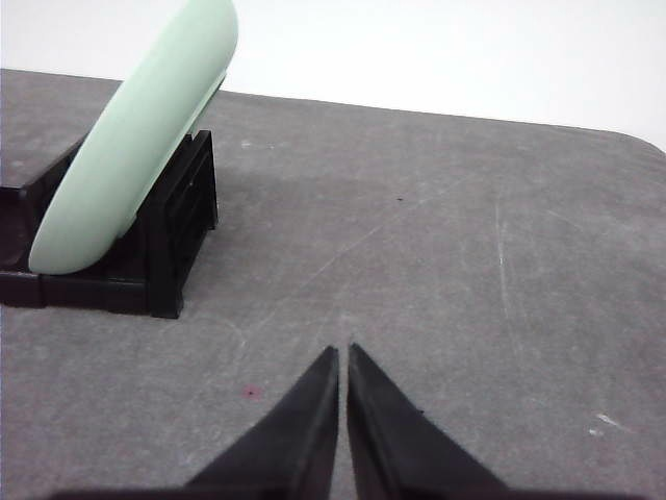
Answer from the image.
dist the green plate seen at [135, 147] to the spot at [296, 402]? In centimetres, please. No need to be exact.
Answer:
16cm
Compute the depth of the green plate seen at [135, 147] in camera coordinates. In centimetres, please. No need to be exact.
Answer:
Approximately 21cm.
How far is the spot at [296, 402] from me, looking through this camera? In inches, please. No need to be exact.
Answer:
I'd say 4in.
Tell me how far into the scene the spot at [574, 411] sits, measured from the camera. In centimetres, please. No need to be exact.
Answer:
Estimated at 26cm.
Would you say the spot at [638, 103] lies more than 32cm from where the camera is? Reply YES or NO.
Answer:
YES
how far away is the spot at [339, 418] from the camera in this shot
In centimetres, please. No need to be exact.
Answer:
24cm or so.
